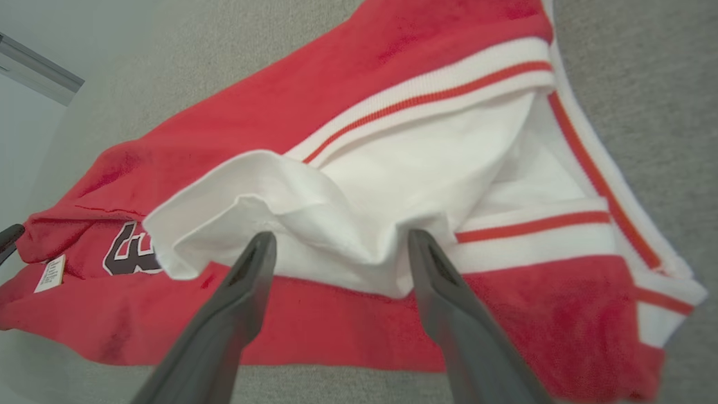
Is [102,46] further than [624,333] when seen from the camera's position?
Yes

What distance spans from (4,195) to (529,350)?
1.08 meters

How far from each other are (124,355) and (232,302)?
0.574ft

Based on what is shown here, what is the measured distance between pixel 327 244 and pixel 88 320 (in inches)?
8.05

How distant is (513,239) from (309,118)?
3.75 inches

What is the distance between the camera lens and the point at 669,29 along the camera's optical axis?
11.0 cm

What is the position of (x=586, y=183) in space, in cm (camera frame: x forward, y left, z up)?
(10.4, -6.5, 0.5)

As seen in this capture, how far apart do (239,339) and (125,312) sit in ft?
0.51

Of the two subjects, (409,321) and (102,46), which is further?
(102,46)

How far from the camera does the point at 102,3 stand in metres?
0.78

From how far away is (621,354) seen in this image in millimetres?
85

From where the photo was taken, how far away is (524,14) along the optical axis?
0.351 feet

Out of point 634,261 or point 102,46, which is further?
point 102,46

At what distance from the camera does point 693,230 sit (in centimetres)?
9.7

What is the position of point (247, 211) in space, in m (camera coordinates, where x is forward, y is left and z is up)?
(0.112, 0.037, -0.003)

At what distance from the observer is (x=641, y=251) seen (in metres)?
0.10

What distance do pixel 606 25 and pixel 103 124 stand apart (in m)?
0.42

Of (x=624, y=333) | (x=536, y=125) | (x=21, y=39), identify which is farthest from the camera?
(x=21, y=39)

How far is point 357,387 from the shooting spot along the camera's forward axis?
0.449 feet

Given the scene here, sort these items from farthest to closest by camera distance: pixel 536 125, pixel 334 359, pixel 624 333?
1. pixel 334 359
2. pixel 536 125
3. pixel 624 333

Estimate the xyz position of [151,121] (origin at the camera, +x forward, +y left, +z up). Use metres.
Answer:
(0.272, 0.172, 0.067)

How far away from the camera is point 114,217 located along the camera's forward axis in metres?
0.23

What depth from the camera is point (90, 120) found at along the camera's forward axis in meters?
0.38
